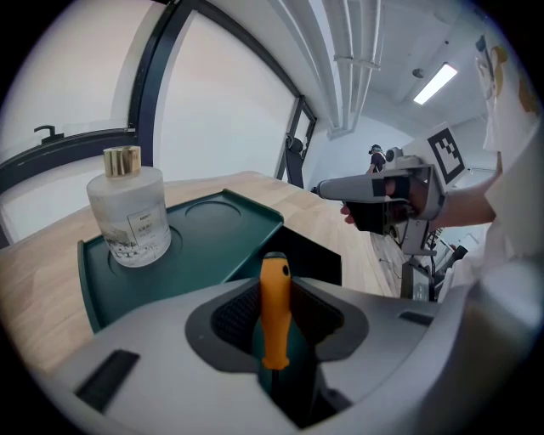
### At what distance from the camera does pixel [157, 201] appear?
85mm

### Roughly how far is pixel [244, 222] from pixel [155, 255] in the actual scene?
116mm

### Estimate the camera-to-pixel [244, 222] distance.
181mm

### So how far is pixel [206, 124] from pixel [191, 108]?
140mm

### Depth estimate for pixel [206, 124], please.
654mm

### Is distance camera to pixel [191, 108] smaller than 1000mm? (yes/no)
yes

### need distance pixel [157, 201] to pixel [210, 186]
389mm

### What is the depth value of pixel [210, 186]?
437mm

